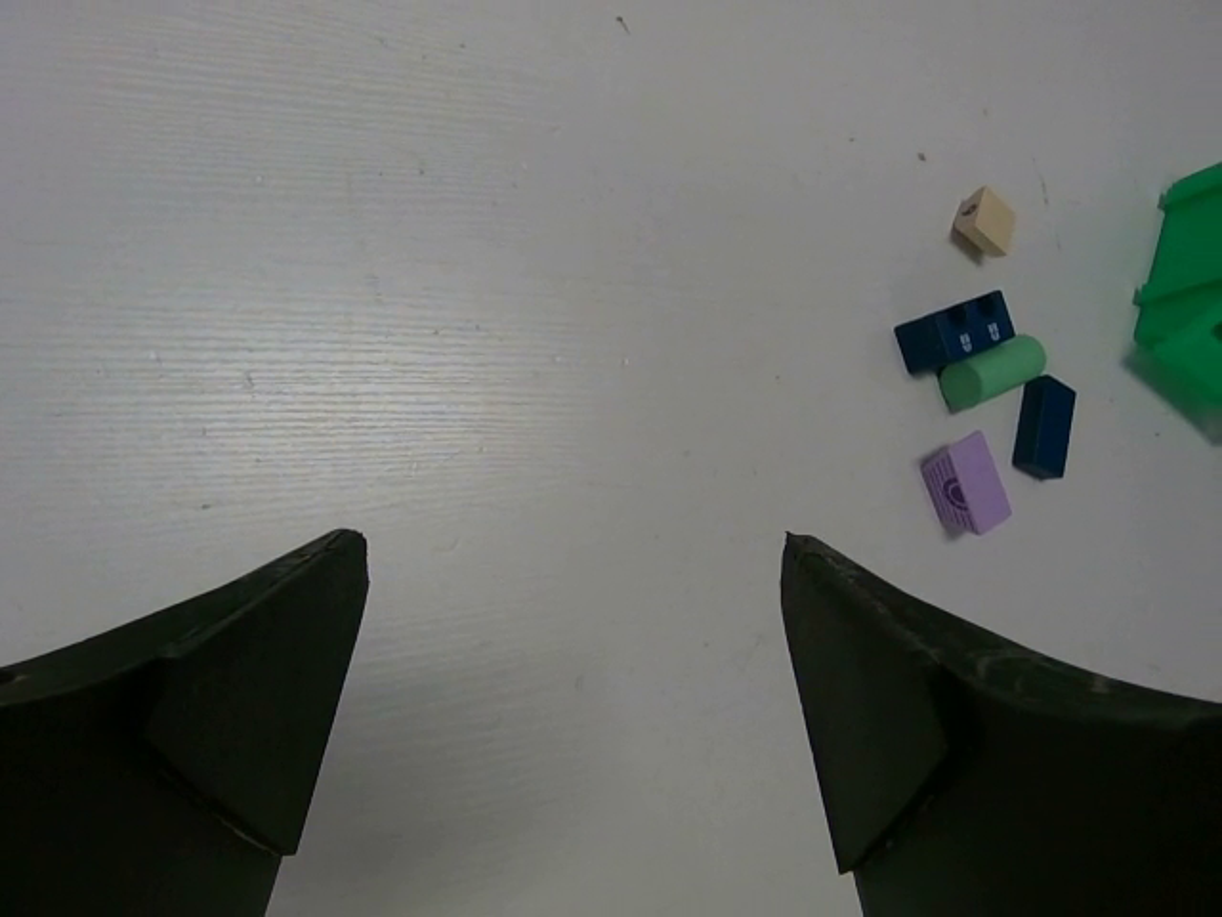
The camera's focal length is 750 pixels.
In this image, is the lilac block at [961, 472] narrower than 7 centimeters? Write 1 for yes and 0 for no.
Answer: 1
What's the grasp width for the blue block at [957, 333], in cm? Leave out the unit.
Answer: 2.9
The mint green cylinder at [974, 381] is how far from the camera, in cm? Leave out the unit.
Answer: 42.3
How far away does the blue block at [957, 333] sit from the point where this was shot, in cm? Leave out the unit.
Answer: 41.4
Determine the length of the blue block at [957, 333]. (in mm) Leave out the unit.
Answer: 67
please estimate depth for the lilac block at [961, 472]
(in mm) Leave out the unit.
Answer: 413
